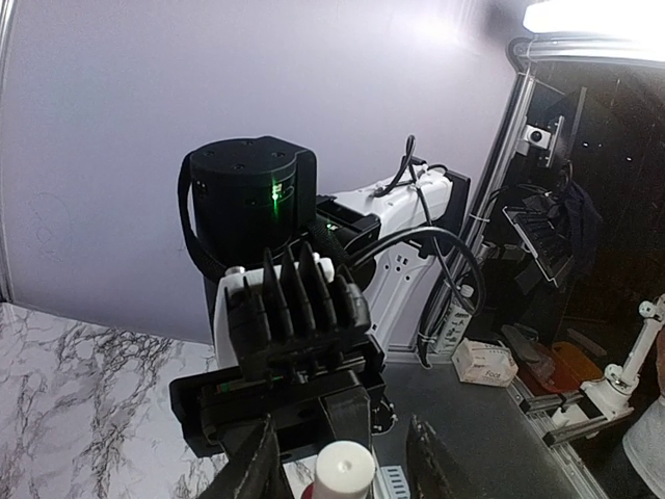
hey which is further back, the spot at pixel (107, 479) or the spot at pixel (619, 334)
spot at pixel (619, 334)
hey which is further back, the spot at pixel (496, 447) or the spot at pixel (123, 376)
spot at pixel (496, 447)
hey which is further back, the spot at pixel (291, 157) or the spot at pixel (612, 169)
spot at pixel (612, 169)
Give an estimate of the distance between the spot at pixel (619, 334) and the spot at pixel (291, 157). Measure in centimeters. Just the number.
450.1
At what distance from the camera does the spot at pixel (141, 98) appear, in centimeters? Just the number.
49.3
